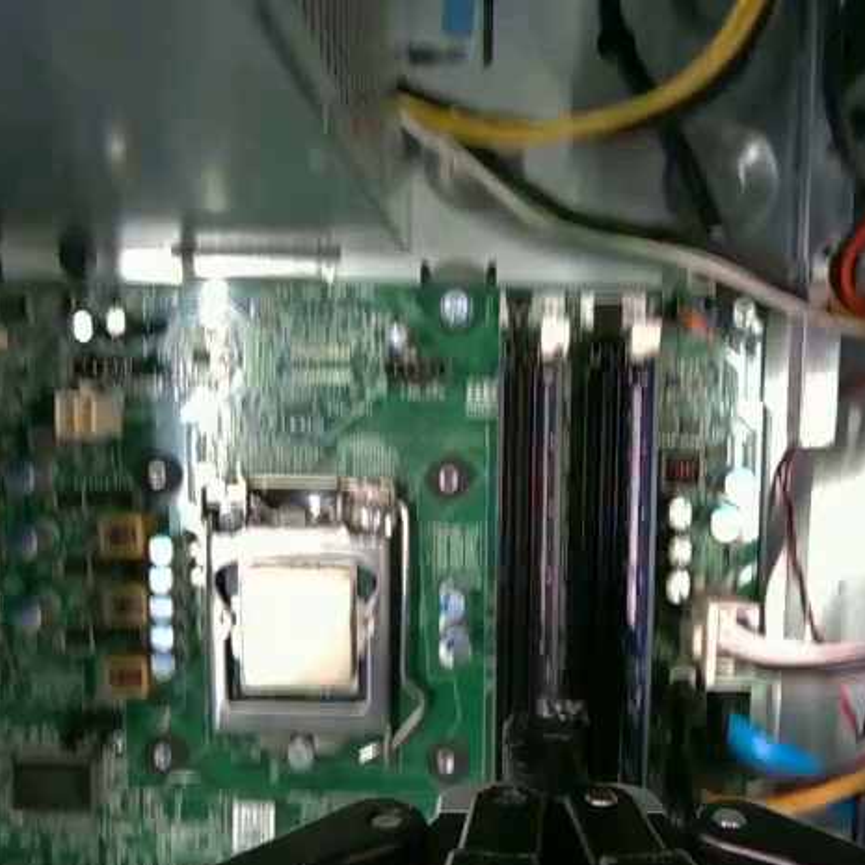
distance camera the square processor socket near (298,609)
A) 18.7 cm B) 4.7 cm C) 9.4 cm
A) 18.7 cm
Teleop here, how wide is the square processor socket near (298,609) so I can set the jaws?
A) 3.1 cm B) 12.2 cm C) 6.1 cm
A) 3.1 cm
